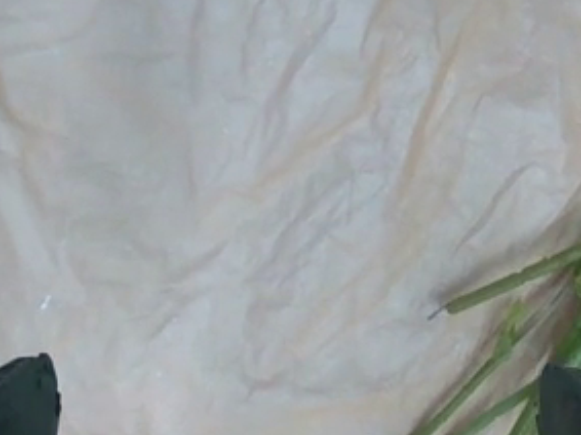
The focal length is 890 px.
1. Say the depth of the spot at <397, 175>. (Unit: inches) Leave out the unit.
13.2
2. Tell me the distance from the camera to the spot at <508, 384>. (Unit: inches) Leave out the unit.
14.4
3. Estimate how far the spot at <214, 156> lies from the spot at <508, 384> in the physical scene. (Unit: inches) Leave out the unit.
6.2
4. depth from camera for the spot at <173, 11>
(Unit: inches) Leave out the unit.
11.8
